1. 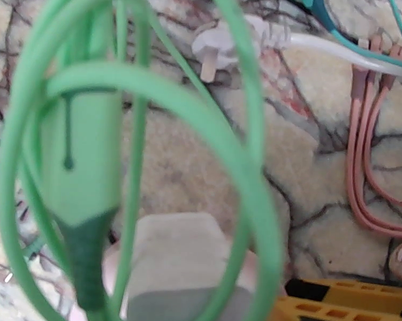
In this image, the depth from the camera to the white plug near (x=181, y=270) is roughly 8.6 centimeters.
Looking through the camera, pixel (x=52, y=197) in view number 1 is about 5.3 centimeters away.
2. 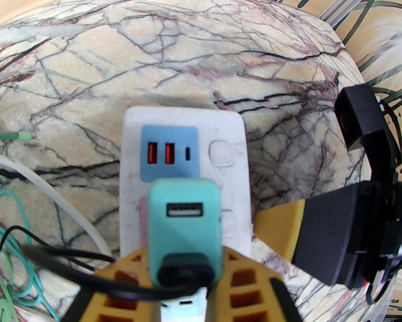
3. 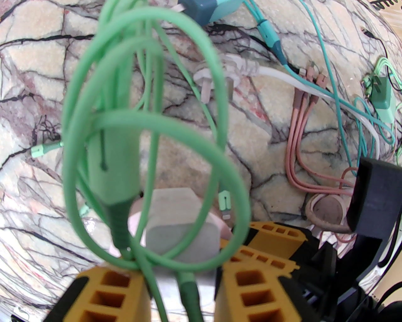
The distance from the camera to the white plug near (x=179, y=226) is 8.1 centimeters.
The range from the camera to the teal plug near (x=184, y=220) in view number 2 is 6.7 centimeters.
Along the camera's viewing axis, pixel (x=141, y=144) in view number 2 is 11.7 centimeters out.
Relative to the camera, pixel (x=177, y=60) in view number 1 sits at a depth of 18.0 centimeters.
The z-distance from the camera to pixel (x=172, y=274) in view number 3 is 7.8 centimeters.
